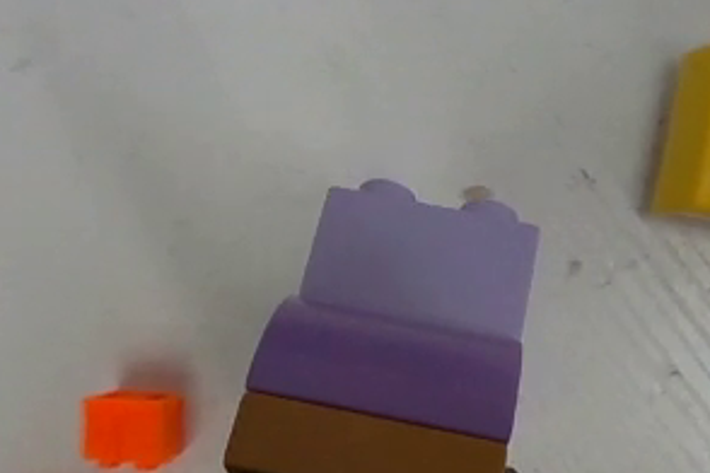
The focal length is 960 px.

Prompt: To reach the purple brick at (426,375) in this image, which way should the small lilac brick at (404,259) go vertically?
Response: Down.

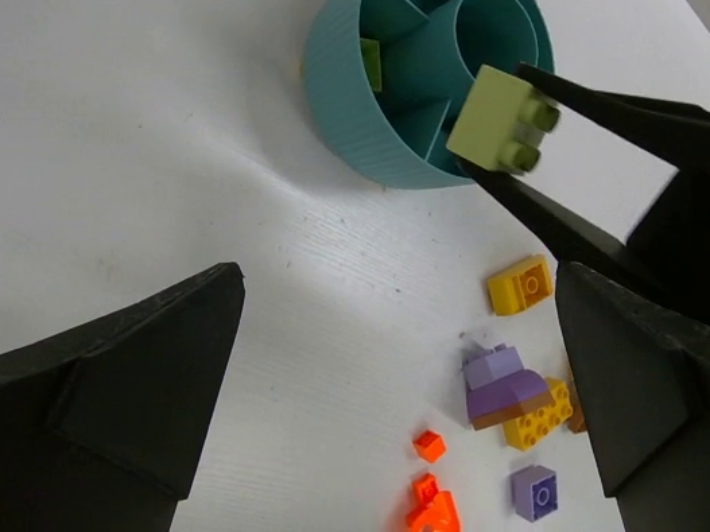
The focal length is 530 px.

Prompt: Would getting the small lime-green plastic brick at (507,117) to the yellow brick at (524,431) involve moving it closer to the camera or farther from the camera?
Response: Farther.

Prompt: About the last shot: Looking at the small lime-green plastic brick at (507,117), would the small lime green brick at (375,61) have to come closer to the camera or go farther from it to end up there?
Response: Closer.

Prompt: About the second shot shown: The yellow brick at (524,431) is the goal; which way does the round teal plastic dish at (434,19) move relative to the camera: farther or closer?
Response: Farther.

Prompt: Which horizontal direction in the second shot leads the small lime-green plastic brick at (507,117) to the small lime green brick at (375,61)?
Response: Left.

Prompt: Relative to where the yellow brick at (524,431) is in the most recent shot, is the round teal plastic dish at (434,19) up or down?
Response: Up.

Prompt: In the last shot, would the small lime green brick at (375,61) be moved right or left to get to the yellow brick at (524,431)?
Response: Right.

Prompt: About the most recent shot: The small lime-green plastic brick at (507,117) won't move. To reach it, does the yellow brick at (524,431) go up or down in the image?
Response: Up.

